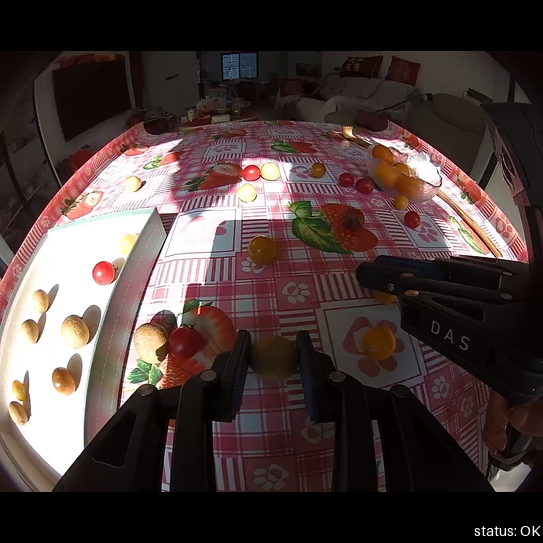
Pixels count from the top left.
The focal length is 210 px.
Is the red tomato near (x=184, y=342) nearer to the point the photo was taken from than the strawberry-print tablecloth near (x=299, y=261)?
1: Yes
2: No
1
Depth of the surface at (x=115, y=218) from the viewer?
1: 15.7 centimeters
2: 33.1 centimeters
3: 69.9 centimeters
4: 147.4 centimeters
1
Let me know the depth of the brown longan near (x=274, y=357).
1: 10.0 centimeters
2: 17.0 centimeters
1
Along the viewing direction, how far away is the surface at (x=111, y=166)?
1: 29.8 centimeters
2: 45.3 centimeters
1
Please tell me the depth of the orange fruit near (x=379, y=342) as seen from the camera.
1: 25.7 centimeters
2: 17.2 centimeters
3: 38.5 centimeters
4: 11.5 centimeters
4
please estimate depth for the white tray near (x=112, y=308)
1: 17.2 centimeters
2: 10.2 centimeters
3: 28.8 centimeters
2
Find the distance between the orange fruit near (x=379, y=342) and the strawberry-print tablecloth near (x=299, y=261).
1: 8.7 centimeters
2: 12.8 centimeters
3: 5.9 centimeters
1
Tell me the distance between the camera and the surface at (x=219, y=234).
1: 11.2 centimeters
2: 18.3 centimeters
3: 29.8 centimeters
2
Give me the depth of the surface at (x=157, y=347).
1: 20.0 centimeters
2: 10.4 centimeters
2
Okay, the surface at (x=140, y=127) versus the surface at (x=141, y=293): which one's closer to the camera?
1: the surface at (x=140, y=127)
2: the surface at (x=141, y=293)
2
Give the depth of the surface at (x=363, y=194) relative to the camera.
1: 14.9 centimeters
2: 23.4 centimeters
2
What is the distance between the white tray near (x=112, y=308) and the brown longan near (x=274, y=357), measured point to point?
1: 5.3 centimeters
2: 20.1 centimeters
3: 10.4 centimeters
3
